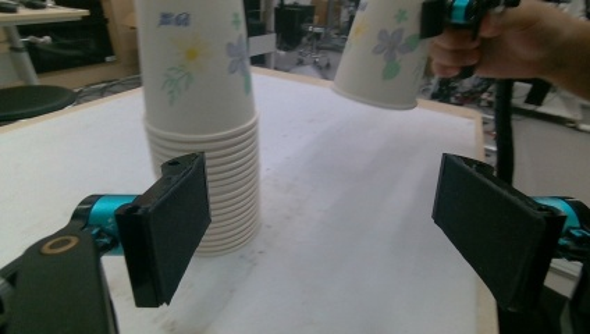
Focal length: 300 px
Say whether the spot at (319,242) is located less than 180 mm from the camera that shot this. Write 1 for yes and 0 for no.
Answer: 0
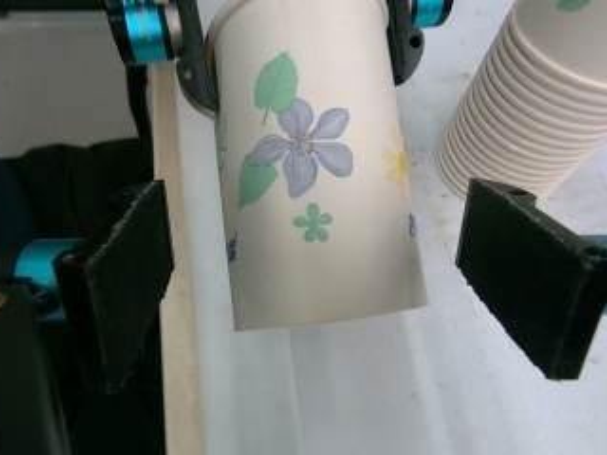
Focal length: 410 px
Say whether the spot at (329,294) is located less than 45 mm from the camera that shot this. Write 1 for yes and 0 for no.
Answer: 0
